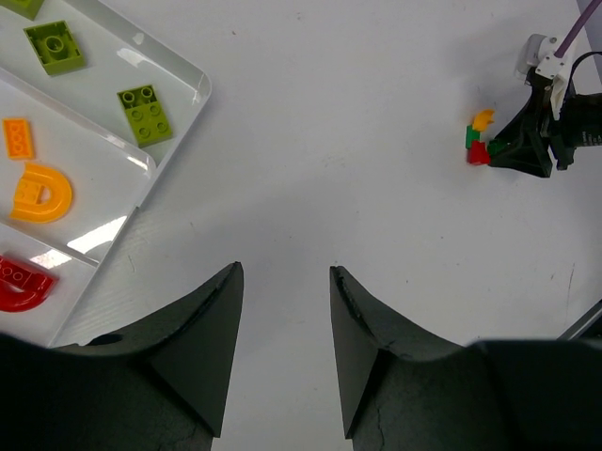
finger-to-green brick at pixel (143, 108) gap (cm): 25.7
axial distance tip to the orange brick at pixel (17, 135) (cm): 16.6
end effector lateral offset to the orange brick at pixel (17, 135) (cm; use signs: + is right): -23.0
